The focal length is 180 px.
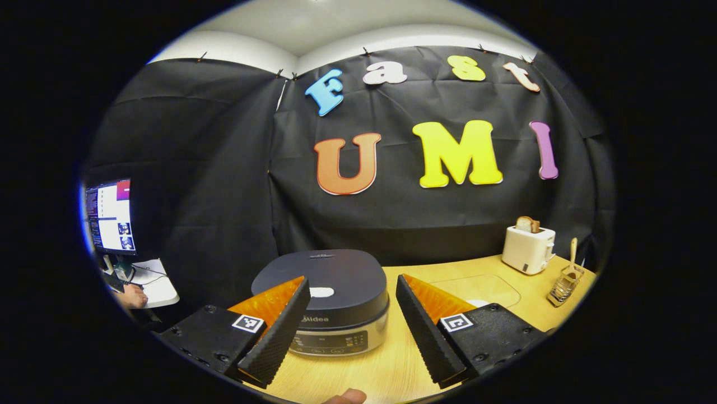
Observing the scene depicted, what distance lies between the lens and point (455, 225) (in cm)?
56.8

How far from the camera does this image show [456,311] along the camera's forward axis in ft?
0.259

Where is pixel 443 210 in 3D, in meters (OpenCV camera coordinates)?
(0.306, 0.028, 0.583)

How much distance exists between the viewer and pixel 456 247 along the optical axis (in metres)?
0.580

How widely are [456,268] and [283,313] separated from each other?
62.7 cm

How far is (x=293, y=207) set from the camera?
2.557 feet

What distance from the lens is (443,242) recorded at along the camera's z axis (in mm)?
592

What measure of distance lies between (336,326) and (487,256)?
675 millimetres

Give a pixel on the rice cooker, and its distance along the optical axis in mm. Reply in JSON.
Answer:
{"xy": [324, 300], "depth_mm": 179}

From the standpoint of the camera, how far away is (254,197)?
757mm

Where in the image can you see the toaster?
[527, 247]

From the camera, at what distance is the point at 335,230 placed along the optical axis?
71.0 cm

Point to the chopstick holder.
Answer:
(564, 286)

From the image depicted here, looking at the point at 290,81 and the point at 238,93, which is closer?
the point at 238,93

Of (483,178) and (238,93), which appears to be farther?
(238,93)

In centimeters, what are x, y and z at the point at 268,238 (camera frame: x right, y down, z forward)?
(-44.5, 19.3, 78.8)

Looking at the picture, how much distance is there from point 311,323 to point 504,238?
717mm

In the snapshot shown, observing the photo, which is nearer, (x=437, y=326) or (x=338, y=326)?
(x=437, y=326)

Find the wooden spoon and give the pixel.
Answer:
(573, 251)

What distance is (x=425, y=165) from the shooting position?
1.968 feet

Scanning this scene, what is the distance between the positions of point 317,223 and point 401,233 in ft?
1.137
